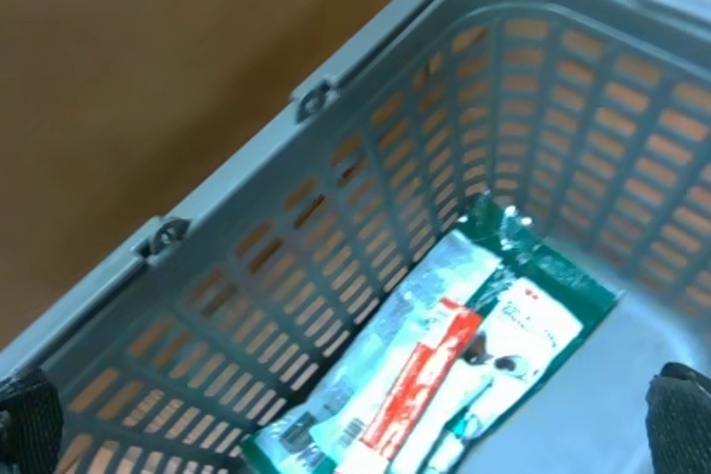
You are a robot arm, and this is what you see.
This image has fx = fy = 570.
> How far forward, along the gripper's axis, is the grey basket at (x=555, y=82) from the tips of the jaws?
28.2 centimeters
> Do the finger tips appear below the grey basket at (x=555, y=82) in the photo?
yes
